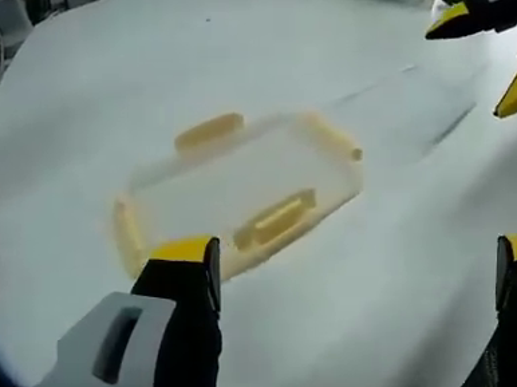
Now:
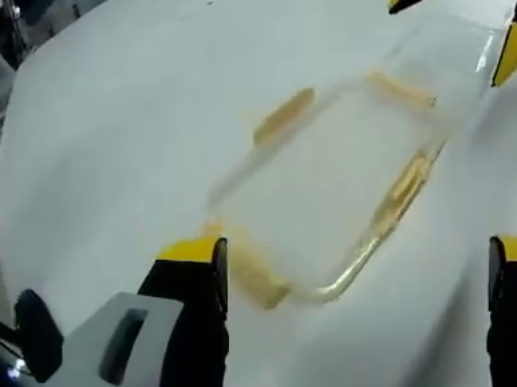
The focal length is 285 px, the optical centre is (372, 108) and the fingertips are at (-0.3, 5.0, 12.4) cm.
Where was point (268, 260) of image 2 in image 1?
[148, 245]
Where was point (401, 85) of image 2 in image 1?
[331, 130]
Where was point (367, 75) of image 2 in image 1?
[303, 114]
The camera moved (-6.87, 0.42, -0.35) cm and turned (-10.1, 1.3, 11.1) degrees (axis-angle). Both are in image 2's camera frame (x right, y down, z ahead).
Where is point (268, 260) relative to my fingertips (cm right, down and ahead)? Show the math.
Match in image 1: (148, 245)
Lens distortion: too large to triangulate
Estimated depth ≈ 14.8 cm
Right of the camera ≈ -6.4 cm
Down from the camera ≈ 9.3 cm
Offset = (right, down, depth) − fingertips = (-6.4, 9.3, 14.8) − (-0.3, 5.0, 12.4) = (-6.1, 4.3, 2.4) cm
Would closing now pinch that exact spot? no
